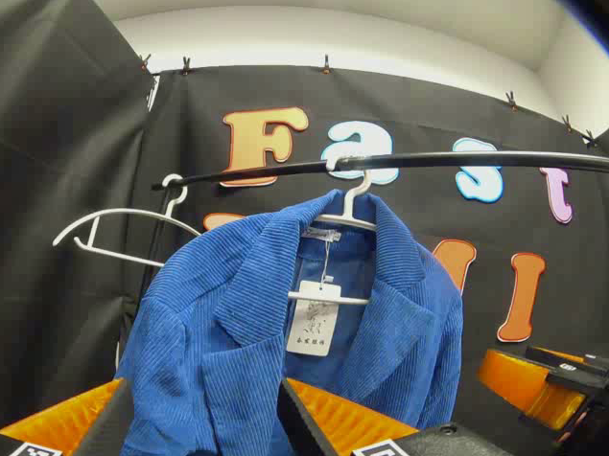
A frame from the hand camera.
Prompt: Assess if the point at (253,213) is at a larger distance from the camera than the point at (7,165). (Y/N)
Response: Y

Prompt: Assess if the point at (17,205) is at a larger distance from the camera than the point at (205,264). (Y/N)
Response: Y

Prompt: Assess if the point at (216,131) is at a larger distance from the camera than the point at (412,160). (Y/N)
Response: Y

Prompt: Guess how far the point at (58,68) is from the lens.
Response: About 50.7 cm

